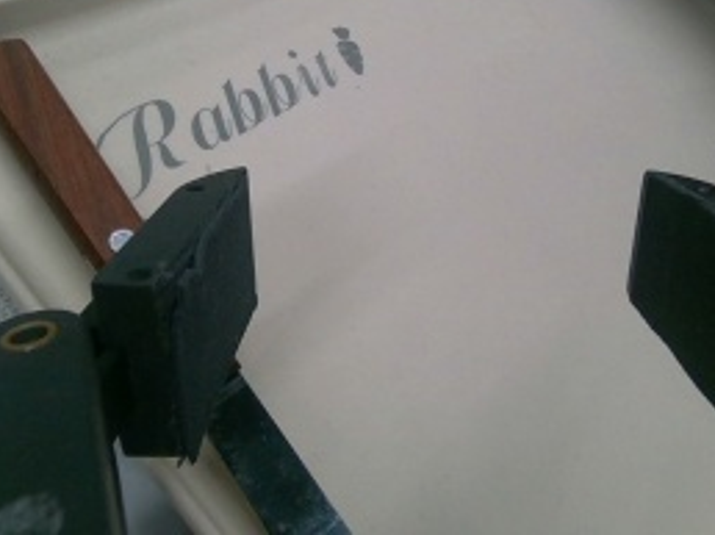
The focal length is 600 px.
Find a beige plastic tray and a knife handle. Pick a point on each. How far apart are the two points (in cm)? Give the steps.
Beige plastic tray: pixel (486, 403), depth: about 16.2 cm
Knife handle: pixel (1, 70), depth: about 14.0 cm
Difference across the image: about 14.5 cm
Depth difference = 16.2 - 14.0 = 2.2 cm
Straight-line distance = sqrt(difference across the image^2 + depth difference^2) = sqrt(14.5^2 + 2.2^2) = 14.7 cm
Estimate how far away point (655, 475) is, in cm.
17.3
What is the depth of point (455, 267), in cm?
18.0
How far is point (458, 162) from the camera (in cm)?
20.1
